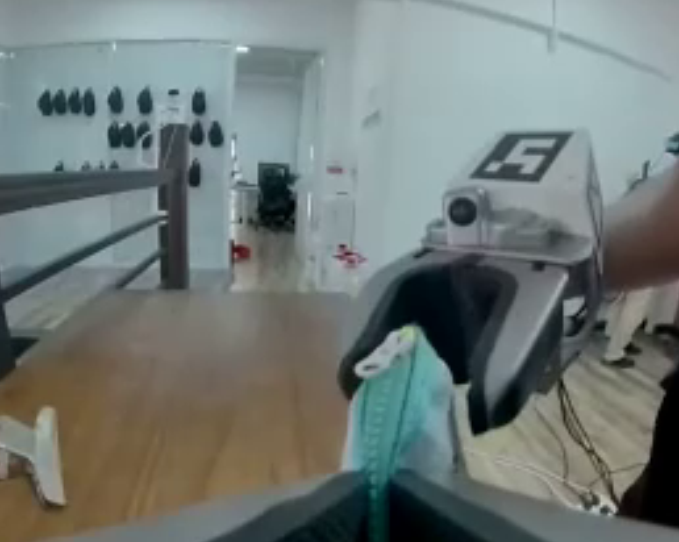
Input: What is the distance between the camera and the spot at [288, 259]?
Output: Approximately 497 centimeters
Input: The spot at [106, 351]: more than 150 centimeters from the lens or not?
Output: No
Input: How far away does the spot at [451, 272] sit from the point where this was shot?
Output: Approximately 21 centimeters
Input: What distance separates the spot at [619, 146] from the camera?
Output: Approximately 246 centimeters
